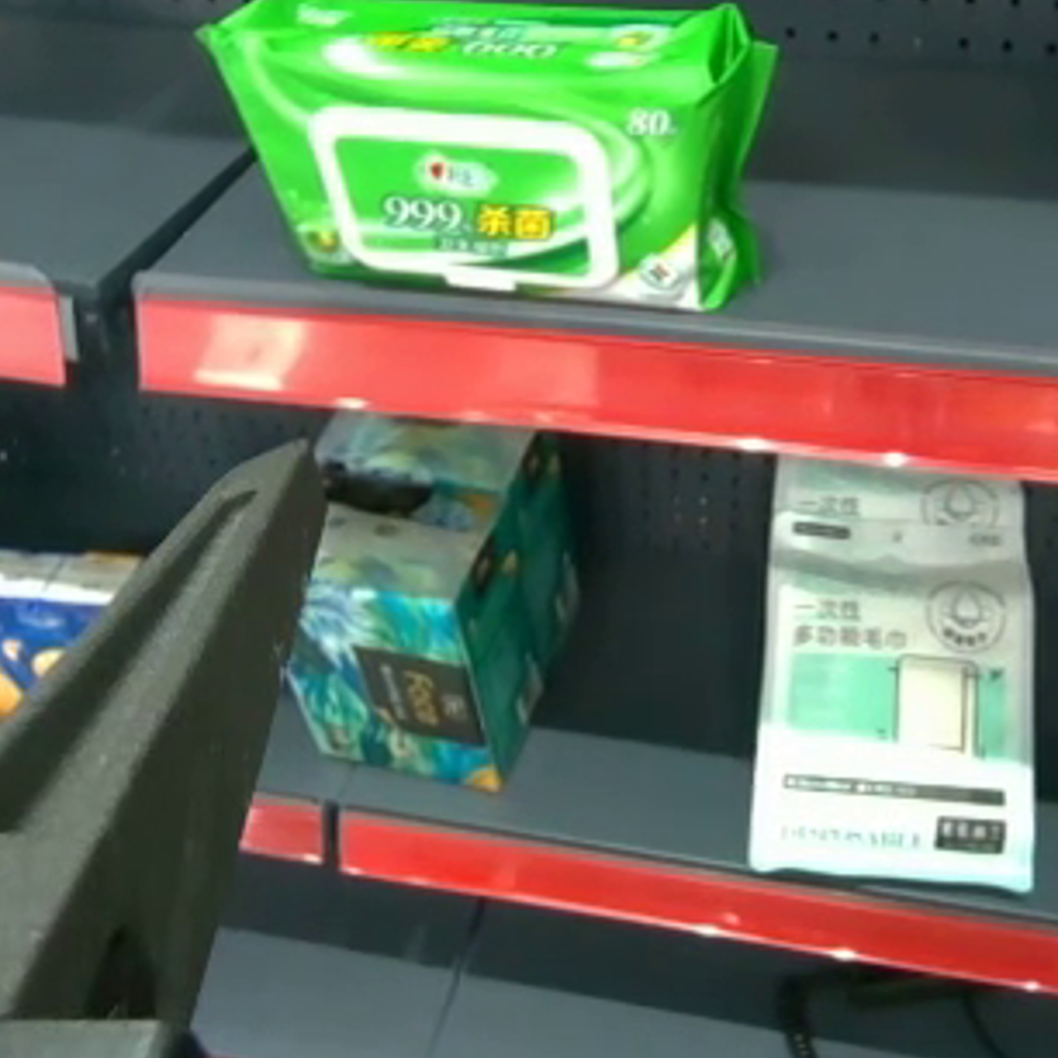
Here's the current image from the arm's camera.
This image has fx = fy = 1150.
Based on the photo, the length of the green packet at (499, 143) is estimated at 17.8 centimetres.
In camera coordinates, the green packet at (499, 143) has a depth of 39.3 centimetres.
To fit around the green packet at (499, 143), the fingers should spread 10.2 centimetres.
